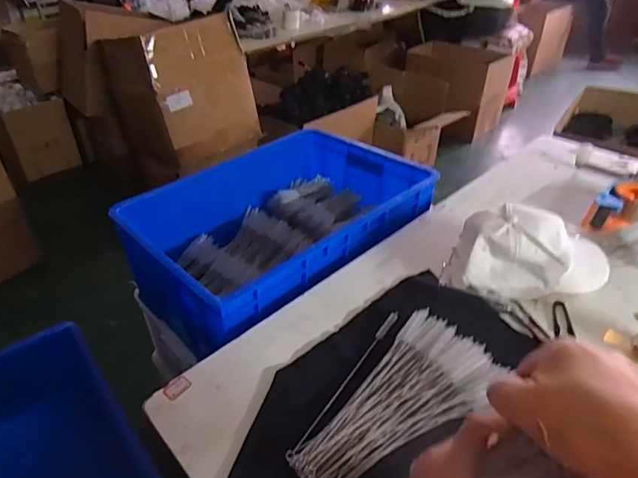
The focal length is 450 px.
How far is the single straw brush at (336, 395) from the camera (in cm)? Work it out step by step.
Edges: (397, 312), (287, 460)
True span across the line of sight ≈ 25.2 cm
Span in pixels = √((397 - 287)² + (460 - 312)²) = 184 px
Distance = focal length × true span / span in pixels = 450 × 25.2 / 184 = 61.6 cm
